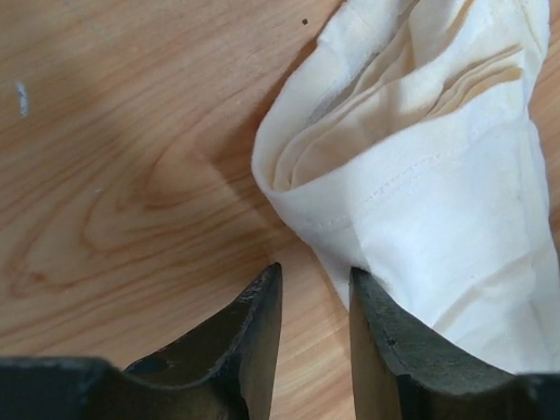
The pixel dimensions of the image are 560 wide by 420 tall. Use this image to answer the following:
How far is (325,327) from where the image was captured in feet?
0.557

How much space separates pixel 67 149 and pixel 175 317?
0.190 feet

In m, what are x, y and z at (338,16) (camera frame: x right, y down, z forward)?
(0.016, -0.053, 0.129)

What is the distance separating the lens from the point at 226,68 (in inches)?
4.86

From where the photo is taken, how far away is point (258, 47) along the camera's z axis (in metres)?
0.125

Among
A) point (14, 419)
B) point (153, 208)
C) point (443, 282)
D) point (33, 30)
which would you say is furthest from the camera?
point (443, 282)

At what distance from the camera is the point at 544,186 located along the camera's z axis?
181mm

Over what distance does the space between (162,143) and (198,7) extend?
1.36 inches

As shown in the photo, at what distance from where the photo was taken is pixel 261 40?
0.124 meters

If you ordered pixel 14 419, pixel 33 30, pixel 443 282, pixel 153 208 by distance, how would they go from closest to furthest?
pixel 14 419 < pixel 33 30 < pixel 153 208 < pixel 443 282

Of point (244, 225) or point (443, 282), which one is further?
point (443, 282)

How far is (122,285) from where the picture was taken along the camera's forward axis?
134mm

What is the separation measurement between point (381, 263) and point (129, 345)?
7.9 cm

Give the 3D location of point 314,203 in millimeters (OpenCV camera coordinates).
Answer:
(9, -2, 124)

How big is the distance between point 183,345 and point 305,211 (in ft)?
0.170

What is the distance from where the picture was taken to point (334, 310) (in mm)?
169

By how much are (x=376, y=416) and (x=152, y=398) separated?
0.054 m

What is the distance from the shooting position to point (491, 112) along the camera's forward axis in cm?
14.0

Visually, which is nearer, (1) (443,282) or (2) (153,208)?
(2) (153,208)

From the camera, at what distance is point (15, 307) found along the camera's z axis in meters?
0.126

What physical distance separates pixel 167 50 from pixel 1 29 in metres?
0.034

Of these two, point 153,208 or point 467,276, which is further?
point 467,276

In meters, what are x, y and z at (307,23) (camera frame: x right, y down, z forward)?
(0.008, -0.050, 0.127)
